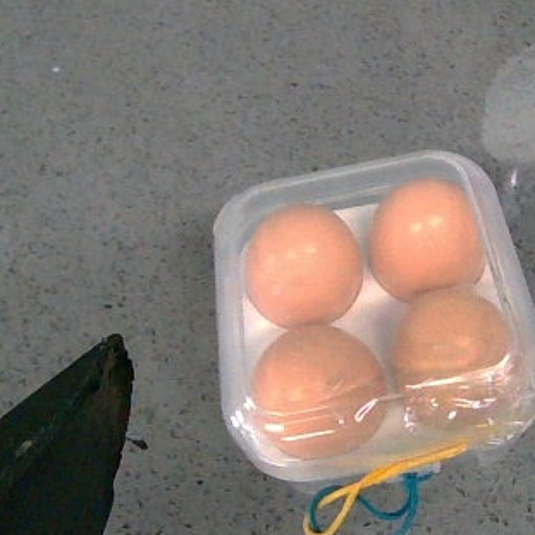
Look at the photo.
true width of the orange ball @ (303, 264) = 1.5 inches
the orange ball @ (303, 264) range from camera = 8.7 inches
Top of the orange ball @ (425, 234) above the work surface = 2.5 inches
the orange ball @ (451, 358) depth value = 8.0 inches
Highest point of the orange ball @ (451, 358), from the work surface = 2.3 inches
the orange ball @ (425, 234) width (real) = 1.4 inches
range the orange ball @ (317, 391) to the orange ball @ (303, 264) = 1.7 inches
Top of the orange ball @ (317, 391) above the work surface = 2.3 inches
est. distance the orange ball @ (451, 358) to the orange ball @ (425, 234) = 1.6 inches
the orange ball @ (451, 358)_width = 1.4 inches
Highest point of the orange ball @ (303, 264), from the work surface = 2.4 inches
